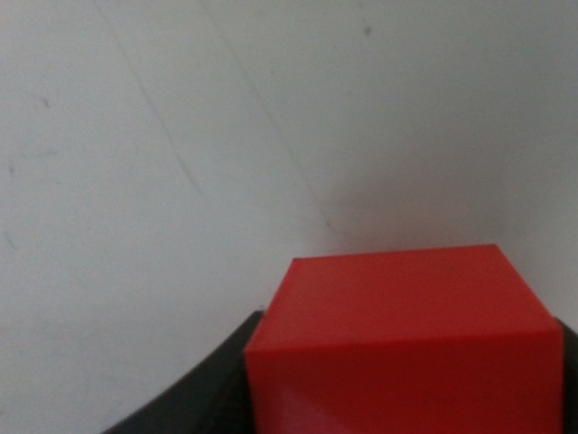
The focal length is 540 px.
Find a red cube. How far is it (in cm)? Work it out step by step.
Position in the image: (407, 344)
Edge pixels: (251, 339), (561, 339)
Span in pixels = 561 - 251 = 310 px
Actual span ~ 5.1 cm
Distance from the camera = focal length * actual span / span in pixels = 540 * 5.1 / 310 = 8.9 cm
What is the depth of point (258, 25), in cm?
13.1
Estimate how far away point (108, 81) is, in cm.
13.2
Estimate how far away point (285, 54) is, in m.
0.132
